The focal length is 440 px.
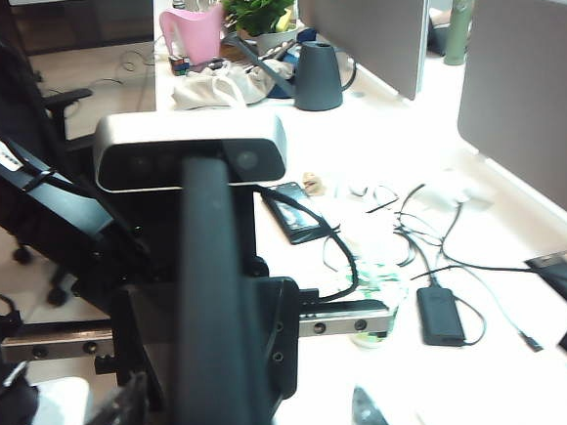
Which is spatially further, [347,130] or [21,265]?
[21,265]

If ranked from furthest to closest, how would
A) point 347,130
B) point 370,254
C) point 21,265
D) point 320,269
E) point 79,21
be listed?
point 79,21 > point 21,265 > point 347,130 > point 320,269 > point 370,254

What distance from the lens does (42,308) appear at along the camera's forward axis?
5.771 ft

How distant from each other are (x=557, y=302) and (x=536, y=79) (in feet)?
1.272

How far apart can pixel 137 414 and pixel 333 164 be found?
3.091 feet

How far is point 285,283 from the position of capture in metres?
0.199

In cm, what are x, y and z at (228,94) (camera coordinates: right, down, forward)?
(-15.8, -33.9, 128.2)

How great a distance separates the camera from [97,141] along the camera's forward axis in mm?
173

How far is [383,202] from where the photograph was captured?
33.93 inches

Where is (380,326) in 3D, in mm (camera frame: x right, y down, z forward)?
(49, 58, 225)

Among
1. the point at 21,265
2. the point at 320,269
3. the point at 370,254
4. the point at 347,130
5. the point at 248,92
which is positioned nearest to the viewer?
the point at 370,254

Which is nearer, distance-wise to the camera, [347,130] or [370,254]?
[370,254]

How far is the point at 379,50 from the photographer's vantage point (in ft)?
4.471

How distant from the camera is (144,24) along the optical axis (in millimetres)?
4057

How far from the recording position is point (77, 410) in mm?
541

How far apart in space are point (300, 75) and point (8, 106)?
0.892 metres

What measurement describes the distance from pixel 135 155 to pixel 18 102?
146.0cm

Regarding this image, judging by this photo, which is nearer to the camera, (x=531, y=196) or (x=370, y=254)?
(x=370, y=254)

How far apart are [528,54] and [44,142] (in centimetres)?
138.8

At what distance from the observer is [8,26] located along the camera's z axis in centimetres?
341.5

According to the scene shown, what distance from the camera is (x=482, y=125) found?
948 mm

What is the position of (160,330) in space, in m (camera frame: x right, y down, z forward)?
(-0.047, 0.045, 0.171)

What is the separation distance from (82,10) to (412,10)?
11.956 ft
